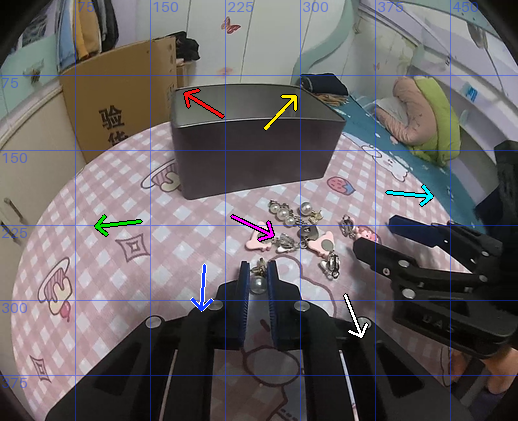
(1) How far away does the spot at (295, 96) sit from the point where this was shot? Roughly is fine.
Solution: About 21 cm.
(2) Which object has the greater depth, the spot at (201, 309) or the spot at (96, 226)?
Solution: The spot at (96, 226) is the more distant one.
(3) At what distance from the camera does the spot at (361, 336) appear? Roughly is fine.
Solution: It's roughly 6 cm from the lens.
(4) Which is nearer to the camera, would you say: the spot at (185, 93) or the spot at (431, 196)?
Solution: The spot at (185, 93) is the nearer one.
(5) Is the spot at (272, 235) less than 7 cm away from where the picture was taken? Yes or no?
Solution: no
